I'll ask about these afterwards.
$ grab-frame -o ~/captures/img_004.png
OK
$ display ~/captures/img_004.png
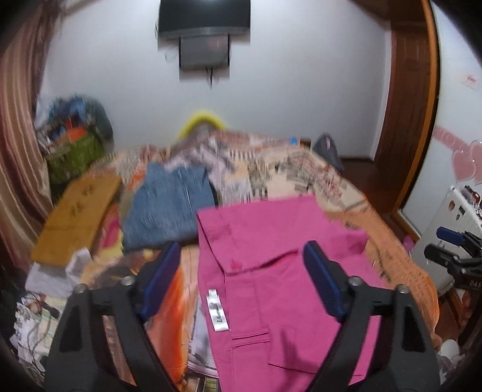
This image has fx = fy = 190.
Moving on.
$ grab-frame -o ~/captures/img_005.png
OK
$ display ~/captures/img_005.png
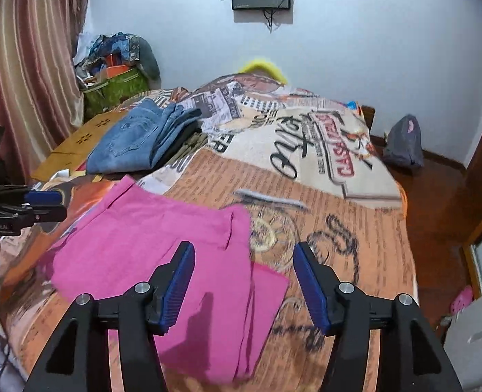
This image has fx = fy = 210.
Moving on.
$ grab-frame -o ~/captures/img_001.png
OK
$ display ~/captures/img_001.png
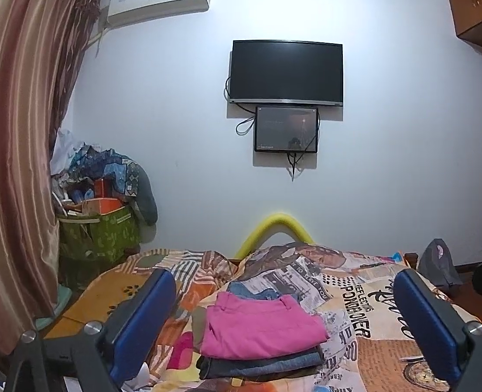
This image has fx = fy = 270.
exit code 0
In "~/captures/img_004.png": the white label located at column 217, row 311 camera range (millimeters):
217
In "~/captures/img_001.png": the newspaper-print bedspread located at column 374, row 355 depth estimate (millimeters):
441
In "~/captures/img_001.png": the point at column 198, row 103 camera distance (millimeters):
1731
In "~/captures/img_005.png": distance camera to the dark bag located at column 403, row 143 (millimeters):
1120
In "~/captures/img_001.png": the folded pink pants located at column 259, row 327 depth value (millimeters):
517
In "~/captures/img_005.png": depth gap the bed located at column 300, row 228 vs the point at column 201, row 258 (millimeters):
103
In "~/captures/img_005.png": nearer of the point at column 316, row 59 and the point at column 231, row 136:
point at column 231, row 136
